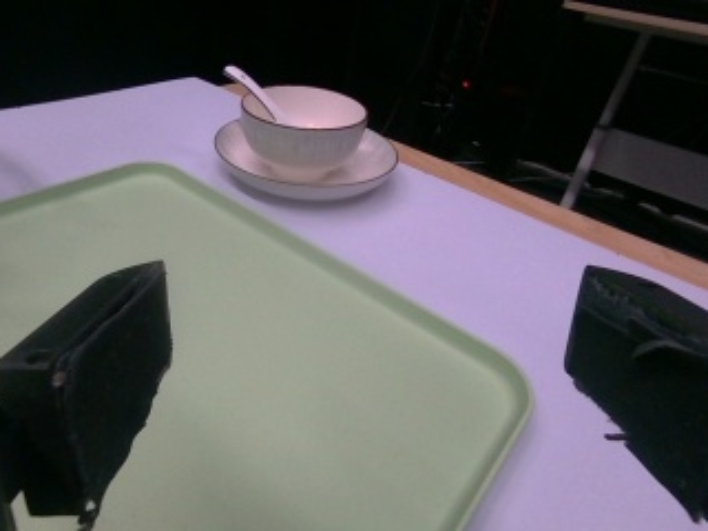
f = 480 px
Does the gap between the lens and the surface at <304, 463> exceed 9 cm?
Answer: yes
At what distance from the camera does the surface at <38, 127> appear?
Answer: 48.0 cm
Find the distance between the surface at <611, 91> and the camera.
Answer: 168.1 cm
Based on this photo, what's the distance between the surface at <691, 284> and the surface at <611, 91>?
Answer: 148.9 cm
Which object, the surface at <691, 284> or the surface at <45, 452>, has more distance to the camera?
Answer: the surface at <691, 284>
